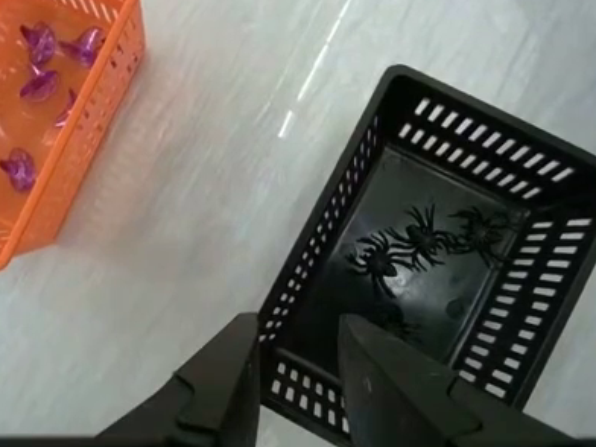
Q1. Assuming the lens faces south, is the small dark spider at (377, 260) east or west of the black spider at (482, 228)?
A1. east

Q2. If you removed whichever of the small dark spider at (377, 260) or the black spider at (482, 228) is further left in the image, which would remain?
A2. the black spider

